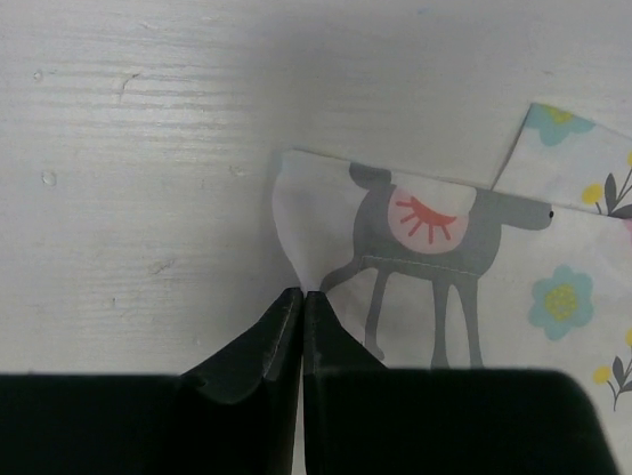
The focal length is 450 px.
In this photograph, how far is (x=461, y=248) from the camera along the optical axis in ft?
0.479

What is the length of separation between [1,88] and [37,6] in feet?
0.079

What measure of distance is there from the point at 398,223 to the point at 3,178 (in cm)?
11.8

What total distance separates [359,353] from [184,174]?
77mm

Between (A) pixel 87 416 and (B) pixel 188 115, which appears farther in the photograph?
(B) pixel 188 115

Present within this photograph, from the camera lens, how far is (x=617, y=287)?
154 mm

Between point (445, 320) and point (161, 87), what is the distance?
0.380 feet

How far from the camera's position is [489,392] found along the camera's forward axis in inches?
1.29

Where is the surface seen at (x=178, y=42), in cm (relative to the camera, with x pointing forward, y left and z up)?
(12.3, 3.8, 5.3)

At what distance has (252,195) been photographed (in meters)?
0.136

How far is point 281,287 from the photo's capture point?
0.145m

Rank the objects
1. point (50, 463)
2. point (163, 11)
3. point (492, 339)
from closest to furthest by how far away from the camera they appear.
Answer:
point (50, 463), point (163, 11), point (492, 339)

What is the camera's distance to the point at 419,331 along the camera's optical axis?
15.3cm

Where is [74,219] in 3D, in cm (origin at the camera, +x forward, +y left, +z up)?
(13.4, 7.2, 0.5)

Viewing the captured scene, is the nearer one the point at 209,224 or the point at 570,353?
the point at 209,224

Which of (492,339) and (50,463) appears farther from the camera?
(492,339)

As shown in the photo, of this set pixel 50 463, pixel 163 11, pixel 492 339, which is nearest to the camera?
pixel 50 463

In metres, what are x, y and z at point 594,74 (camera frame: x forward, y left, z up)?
(0.135, -0.085, 0.050)

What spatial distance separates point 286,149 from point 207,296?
2.10 inches

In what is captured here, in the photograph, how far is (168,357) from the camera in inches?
5.85

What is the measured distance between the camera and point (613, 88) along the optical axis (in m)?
0.137

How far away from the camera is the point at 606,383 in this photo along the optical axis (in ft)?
0.539

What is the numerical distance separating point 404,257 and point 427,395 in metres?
0.114
